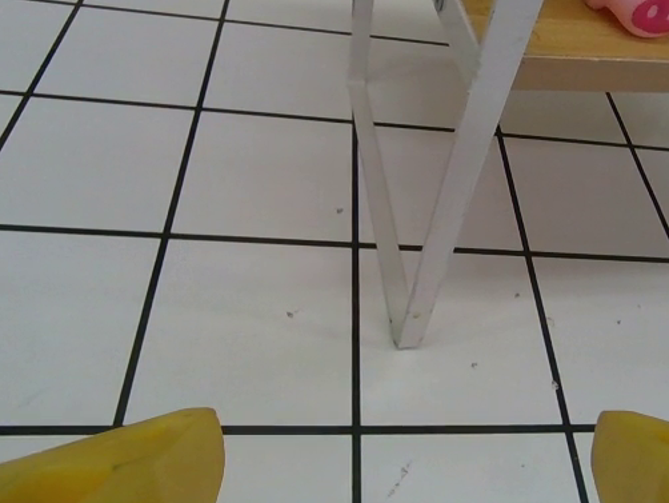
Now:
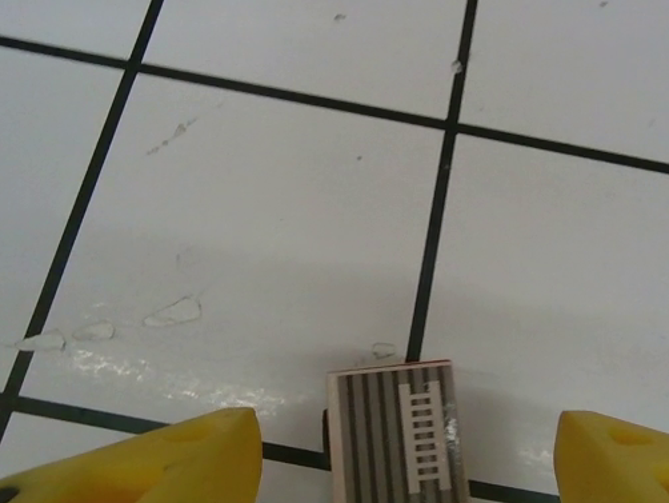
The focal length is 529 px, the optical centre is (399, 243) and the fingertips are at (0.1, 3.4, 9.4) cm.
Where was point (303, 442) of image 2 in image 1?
out of view
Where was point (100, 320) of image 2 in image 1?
out of view
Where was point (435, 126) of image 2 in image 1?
[558, 430]
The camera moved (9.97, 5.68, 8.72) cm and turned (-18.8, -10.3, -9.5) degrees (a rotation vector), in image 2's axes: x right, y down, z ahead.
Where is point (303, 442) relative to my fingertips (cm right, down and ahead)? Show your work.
Match in image 1: out of view, so can't triangulate
Depth by eye ~ 13.5 cm
Right of the camera = (x - centre x) * depth / focal length = (303 - 399) * 13.5 / 529 = -2.4 cm
Down from the camera = (y - centre y) * depth / focal length = (442 - 243) * 13.5 / 529 = 5.1 cm
Offset = (right, down, depth) - fingertips = (-2.4, 5.1, 13.5) - (0.1, 3.4, 9.4) = (-2.5, 1.7, 4.1) cm
If I closed now, would that point be between the fingertips? no
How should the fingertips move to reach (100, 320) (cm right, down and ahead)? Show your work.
Match in image 1: out of view, so can't triangulate
Depth by eye ~ 14.0 cm
Right of the camera = (x - centre x) * depth / focal length = (100 - 399) * 14.0 / 529 = -7.9 cm
Down from the camera = (y - centre y) * depth / focal length = (320 - 243) * 14.0 / 529 = 2.0 cm
Offset = (right, down, depth) - fingertips = (-7.9, 2.0, 14.0) - (0.1, 3.4, 9.4) = (-8.0, -1.4, 4.6) cm
If I closed now, would that point be between the fingertips? no
